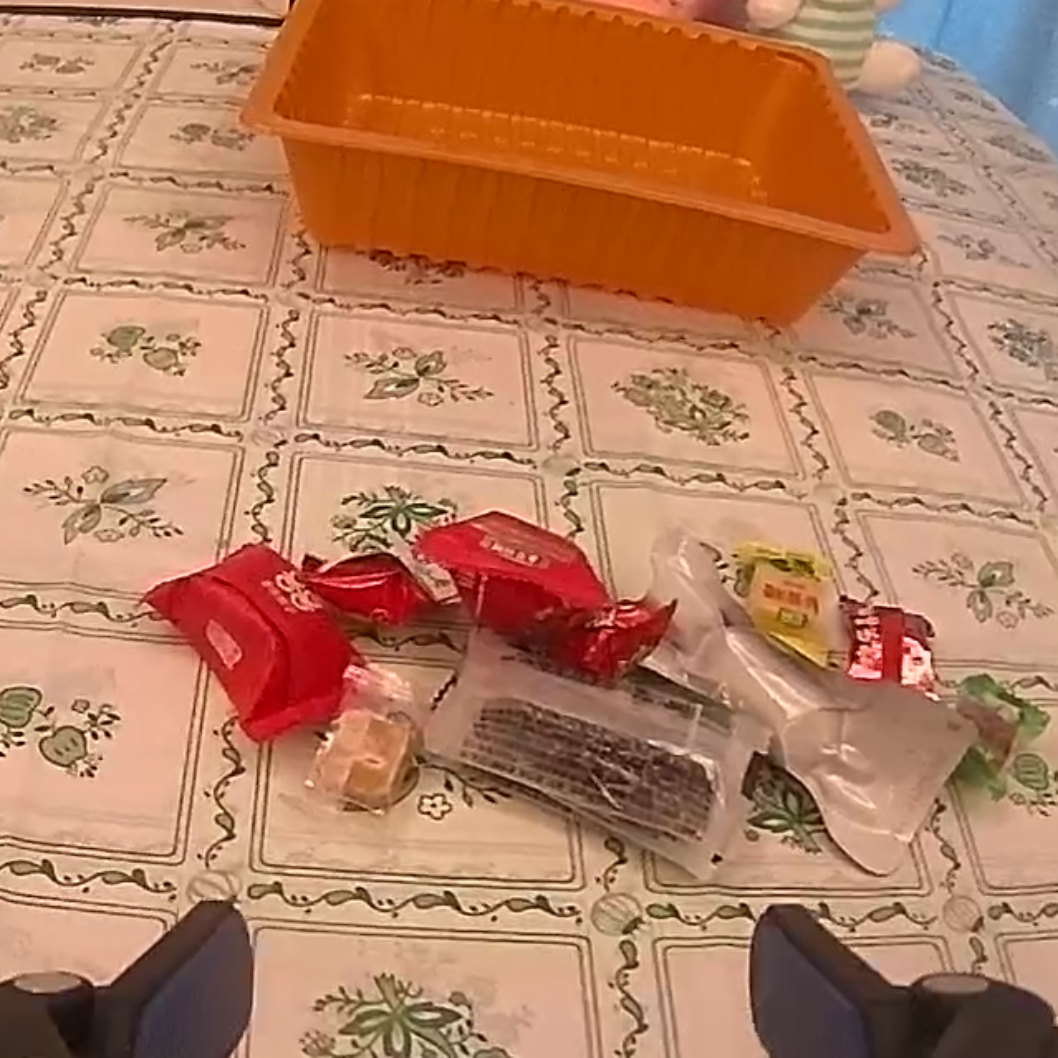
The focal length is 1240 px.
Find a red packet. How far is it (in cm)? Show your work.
Pixel: (254, 621)
Edges: (208, 567), (322, 721)
Size in the image = sqrt((322 - 208)^2 + (721 - 567)^2) = 192 px
Physical size ≈ 5.3 cm
Distance = focal length * physical size / size in the image = 1240 * 5.3 / 192 = 34.2 cm
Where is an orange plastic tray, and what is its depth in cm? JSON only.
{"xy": [474, 83], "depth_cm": 60.0}
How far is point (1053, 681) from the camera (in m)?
0.397
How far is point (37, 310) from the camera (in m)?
0.443
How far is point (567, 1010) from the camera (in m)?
0.290
